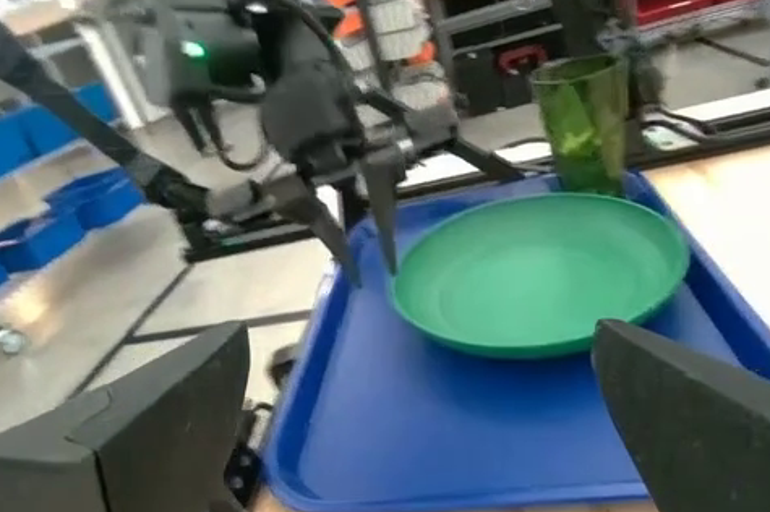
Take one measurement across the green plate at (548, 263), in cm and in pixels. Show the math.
Physical span ≈ 23.6 cm
Edge pixels: (392, 296), (688, 256)
Apparent span = sqrt((688 - 392)^2 + (296 - 256)^2) = 299 px
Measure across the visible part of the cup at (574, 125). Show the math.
Physical span ≈ 7.7 cm
Edge pixels: (545, 125), (624, 125)
Apparent span = 624 - 545 = 79 px
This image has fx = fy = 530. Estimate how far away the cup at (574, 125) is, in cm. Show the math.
Distance = focal length * physical span / apparent span = 530 * 7.7 / 79 = 51.7 cm
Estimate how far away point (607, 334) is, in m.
0.101
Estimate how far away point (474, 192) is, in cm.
66.9
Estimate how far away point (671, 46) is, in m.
3.823
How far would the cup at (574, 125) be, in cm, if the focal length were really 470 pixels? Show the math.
Distance = focal length * physical span / apparent span = 470 * 7.7 / 79 = 45.8 cm
